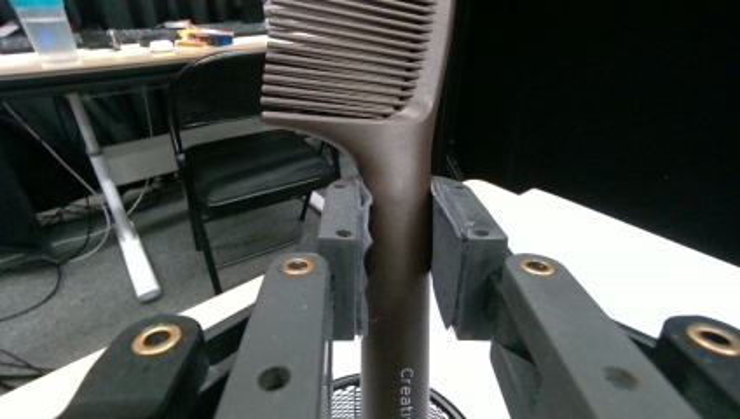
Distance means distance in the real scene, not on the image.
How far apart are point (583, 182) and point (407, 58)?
1235 millimetres

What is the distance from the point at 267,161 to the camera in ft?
3.700

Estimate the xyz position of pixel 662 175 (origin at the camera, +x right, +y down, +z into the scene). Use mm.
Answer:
(748, -88, 963)

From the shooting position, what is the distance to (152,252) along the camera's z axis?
1.422 metres

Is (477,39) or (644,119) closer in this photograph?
(644,119)

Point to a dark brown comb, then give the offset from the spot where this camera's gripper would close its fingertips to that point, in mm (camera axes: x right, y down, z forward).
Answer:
(395,149), offset (-3, -23, -15)

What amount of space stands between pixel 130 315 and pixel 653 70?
5.262ft

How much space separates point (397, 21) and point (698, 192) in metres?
1.125

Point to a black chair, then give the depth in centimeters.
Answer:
(236, 166), 109.3 centimeters

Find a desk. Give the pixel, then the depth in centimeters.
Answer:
[105, 61], 82.2 centimeters

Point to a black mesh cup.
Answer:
(346, 397)

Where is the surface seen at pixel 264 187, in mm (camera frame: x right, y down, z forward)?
(-283, -59, 1012)

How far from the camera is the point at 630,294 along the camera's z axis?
0.364 meters

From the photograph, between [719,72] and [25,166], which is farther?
[25,166]

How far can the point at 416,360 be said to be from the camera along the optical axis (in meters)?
0.108

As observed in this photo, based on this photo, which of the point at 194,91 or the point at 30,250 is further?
the point at 30,250

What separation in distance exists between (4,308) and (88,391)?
1607 mm

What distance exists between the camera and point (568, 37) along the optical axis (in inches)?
42.36

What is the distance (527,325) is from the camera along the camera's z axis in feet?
0.208

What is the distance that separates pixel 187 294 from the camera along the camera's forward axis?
1.249 m

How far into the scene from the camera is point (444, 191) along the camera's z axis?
0.102 meters
